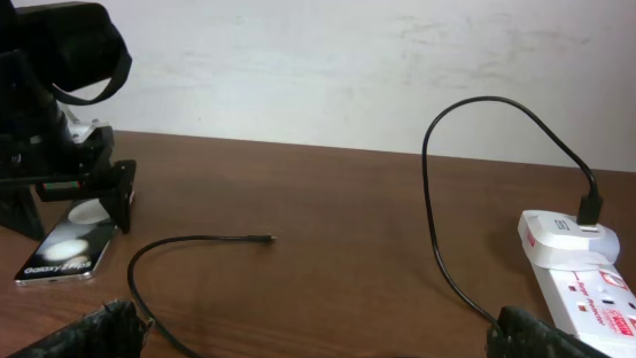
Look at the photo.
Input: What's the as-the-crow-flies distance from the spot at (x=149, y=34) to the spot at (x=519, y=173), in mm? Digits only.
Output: 629
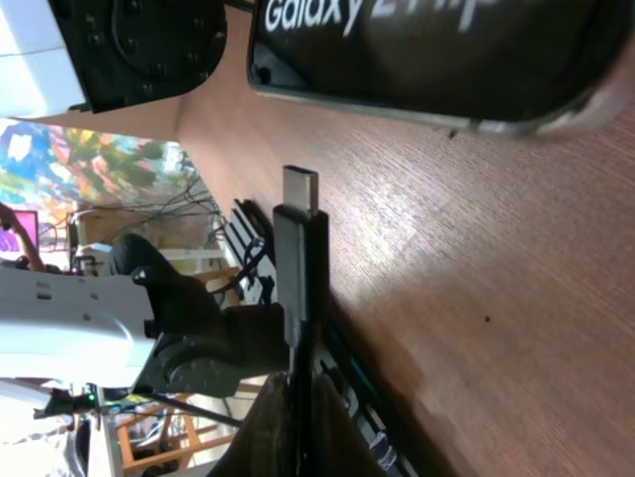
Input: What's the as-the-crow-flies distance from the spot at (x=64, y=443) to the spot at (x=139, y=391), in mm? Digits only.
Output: 3208
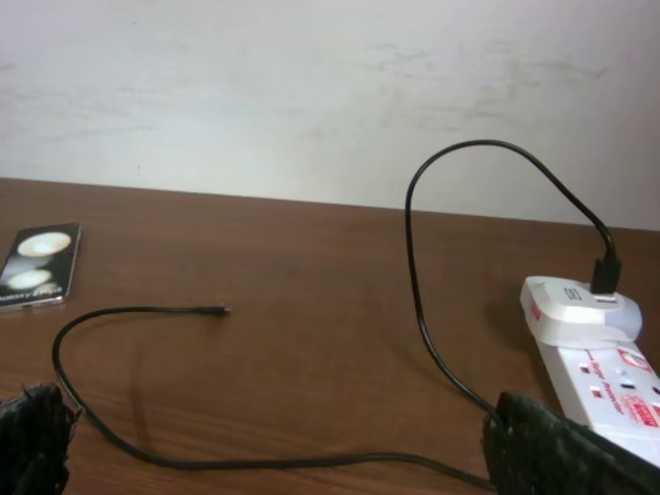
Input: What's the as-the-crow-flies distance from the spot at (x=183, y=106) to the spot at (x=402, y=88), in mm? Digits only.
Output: 290
